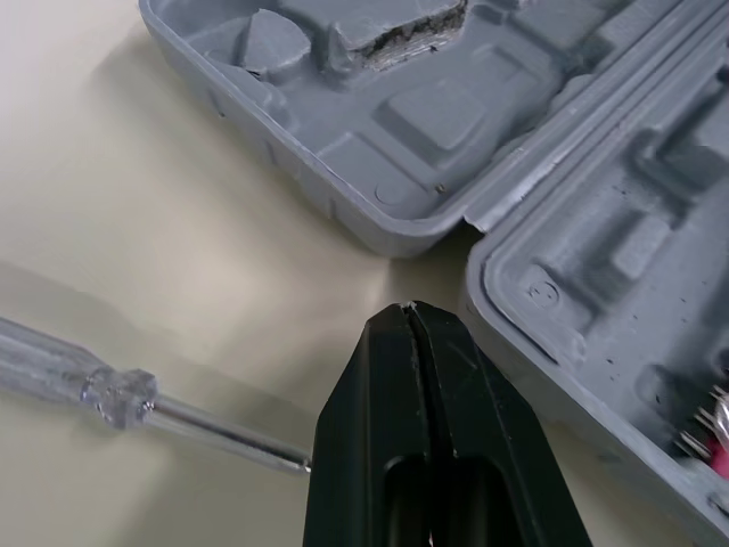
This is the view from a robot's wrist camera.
Question: Which one is deeper in the image, point (x=280, y=454) or point (x=467, y=95)?
Answer: Between point (x=467, y=95) and point (x=280, y=454), the object deeper in the scene is point (x=467, y=95).

Question: Which one is closer up, point (x=393, y=345) or point (x=128, y=307)?
Answer: In this photo, of point (x=393, y=345) and point (x=128, y=307), the one closer to the camera is point (x=393, y=345).

Question: how far away is point (x=532, y=212) from the camera in this shot
I need it in centimetres.
Answer: Point (x=532, y=212) has a depth from the camera of 11.0 centimetres.

Question: What's the distance from my viewpoint to point (x=679, y=357)? I need it in centimetres.
Answer: The range from the camera to point (x=679, y=357) is 10.5 centimetres.

Question: From where this photo was taken, how far away is point (x=154, y=211)? I need it in centimetres.
Answer: Relative to the camera, point (x=154, y=211) sits at a depth of 11.4 centimetres.

Question: How far off is point (x=679, y=357) from point (x=128, y=307)? I need it in centimetres.
Answer: The vector from point (x=128, y=307) to point (x=679, y=357) has a length of 12.9 centimetres.

